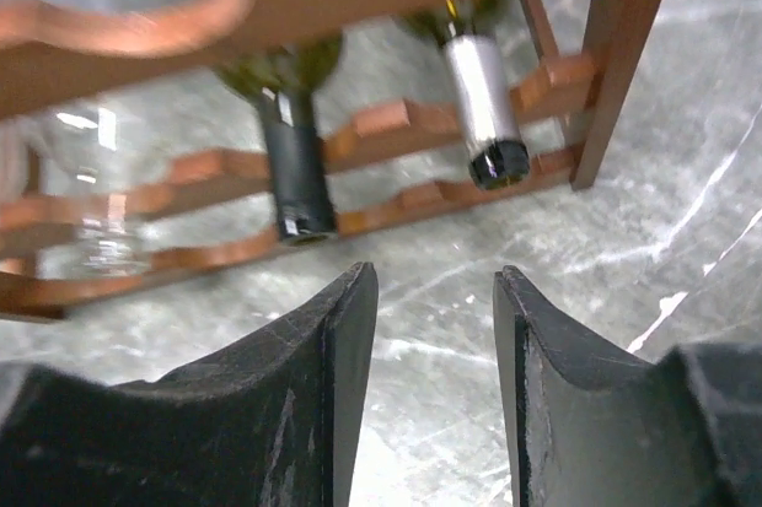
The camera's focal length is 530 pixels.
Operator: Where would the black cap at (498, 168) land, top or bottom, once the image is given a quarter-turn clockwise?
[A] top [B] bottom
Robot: [B] bottom
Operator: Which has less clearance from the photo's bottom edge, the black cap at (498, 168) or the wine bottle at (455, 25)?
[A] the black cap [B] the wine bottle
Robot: [A] the black cap
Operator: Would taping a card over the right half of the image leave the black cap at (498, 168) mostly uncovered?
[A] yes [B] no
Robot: [B] no
